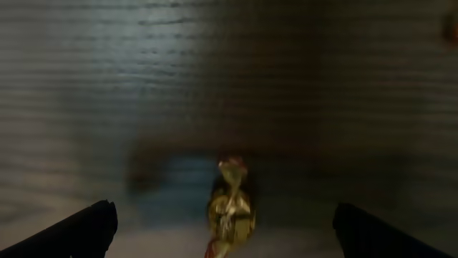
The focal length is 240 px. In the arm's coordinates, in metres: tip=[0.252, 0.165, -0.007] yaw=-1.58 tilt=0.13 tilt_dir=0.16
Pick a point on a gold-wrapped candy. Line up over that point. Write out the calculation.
Gold-wrapped candy: at (229, 206)
Spot straight below the gripper: (228, 203)
Error right in the picture: about 0.000 m
Error up in the picture: about 0.000 m
Picture right, in the arm's axes = (cos(yaw), sin(yaw)) = (cos(-1.58), sin(-1.58)) = (-0.009, -1.000)
Picture up, in the arm's axes = (-sin(yaw), cos(yaw)) = (1.000, -0.009)
Move = error right * picture right + error up * picture up = 0.000 * (-0.009, -1.000) + 0.000 * (1.000, -0.009) = (0.000, 0.000) m
Goal = tip + move = (0.252, 0.165) + (0.000, 0.000) = (0.252, 0.165) m
Distance to move = sqrt(0.000^2 + 0.000^2) = 0.000 m
Lined up before the move (within 0.02 m)? 0.000 < 0.02, so yes
